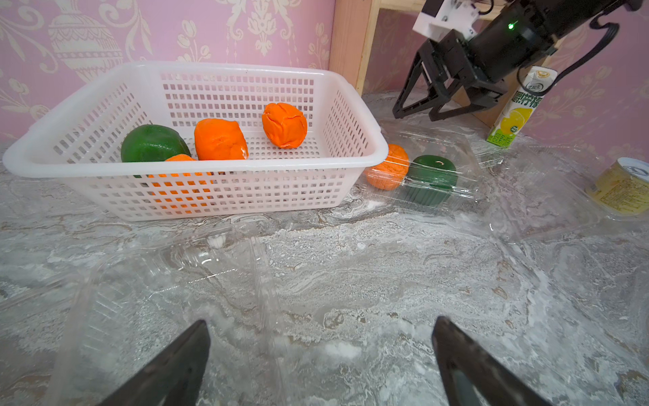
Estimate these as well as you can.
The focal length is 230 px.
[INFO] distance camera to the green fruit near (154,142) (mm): 280
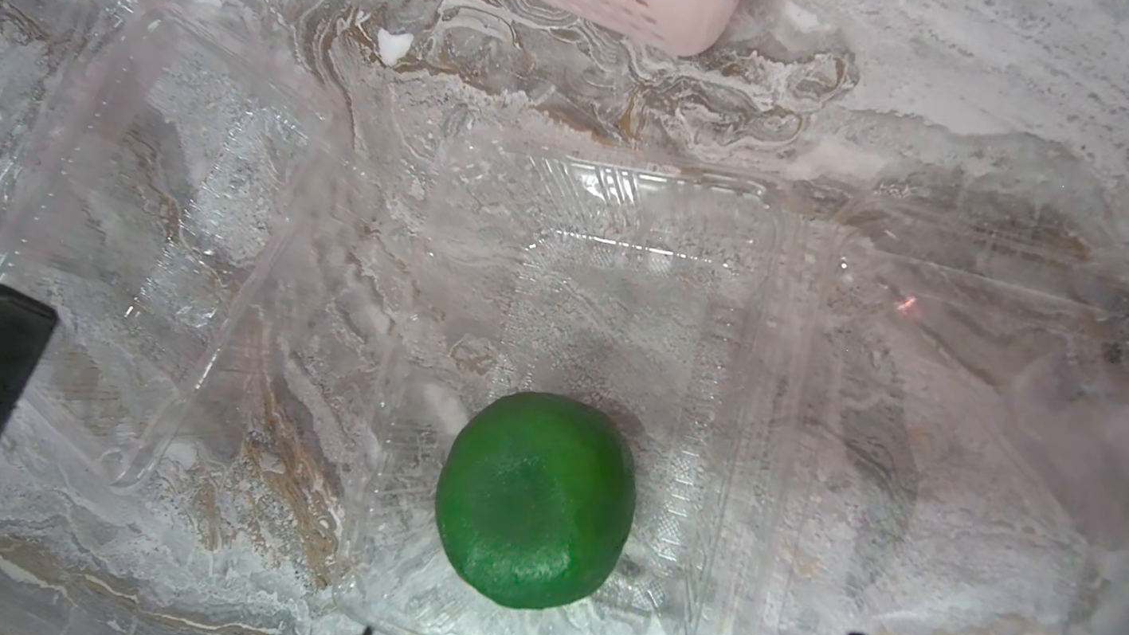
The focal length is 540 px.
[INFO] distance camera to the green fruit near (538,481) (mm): 174
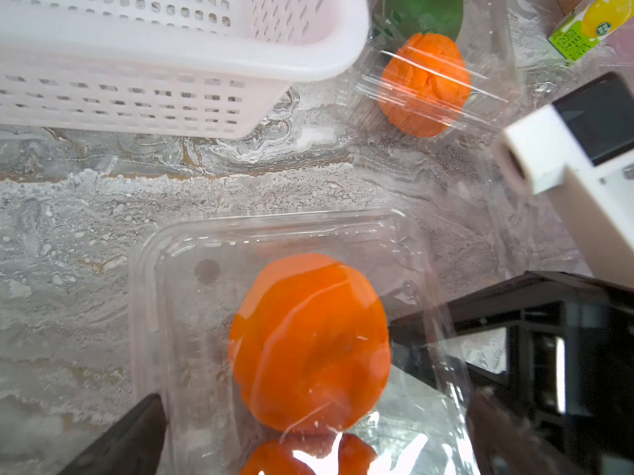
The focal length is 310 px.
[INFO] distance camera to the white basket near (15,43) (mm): 86
